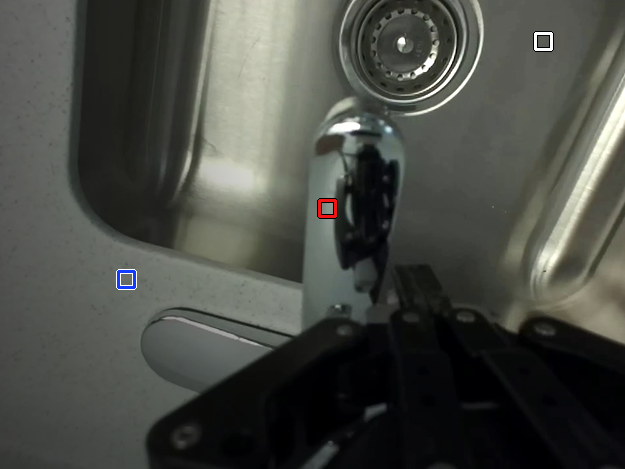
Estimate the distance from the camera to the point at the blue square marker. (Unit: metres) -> About 0.318 meters.
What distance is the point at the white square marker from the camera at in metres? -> About 0.385 meters.
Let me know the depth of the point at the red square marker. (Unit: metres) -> About 0.134 meters.
